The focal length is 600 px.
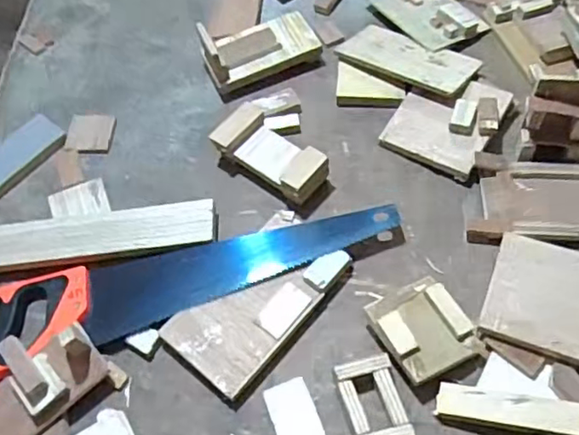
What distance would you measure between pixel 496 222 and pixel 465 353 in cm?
18.6

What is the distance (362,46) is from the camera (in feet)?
2.987

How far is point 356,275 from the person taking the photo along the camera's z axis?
0.737 m

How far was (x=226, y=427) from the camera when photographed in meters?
0.654

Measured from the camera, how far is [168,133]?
88.0 cm

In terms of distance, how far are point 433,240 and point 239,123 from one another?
0.303 m

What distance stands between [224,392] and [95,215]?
0.990ft

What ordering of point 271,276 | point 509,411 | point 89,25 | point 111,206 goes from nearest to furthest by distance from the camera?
point 509,411 < point 271,276 < point 111,206 < point 89,25

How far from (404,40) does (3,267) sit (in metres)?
0.656

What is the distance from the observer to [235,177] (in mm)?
831

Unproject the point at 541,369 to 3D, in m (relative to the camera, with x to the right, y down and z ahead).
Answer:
(0.272, 0.164, 0.648)

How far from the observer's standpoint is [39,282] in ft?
2.441

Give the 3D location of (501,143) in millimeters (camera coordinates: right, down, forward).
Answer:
(297, -103, 840)

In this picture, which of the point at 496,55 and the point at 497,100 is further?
the point at 496,55

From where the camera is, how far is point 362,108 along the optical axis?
87.6cm

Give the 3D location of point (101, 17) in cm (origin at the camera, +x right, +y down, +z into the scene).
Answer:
(-32.4, -34.4, 102.9)

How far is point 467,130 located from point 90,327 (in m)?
0.545

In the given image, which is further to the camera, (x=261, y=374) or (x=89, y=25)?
(x=89, y=25)

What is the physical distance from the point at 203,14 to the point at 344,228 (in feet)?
1.635

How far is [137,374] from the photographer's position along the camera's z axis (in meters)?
0.687

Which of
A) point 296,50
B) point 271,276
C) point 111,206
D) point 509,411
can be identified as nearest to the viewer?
point 509,411

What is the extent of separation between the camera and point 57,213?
31.83 inches

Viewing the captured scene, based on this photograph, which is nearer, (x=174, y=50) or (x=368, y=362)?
(x=368, y=362)
